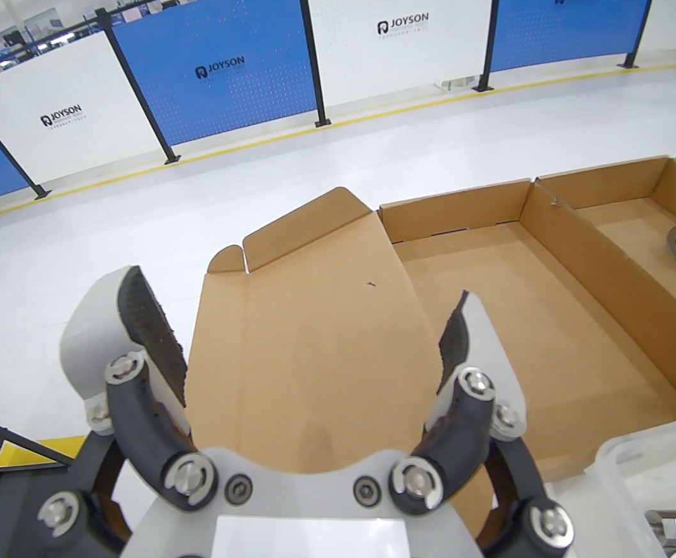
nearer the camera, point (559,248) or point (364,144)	point (559,248)
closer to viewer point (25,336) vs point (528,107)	point (25,336)
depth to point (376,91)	9 feet
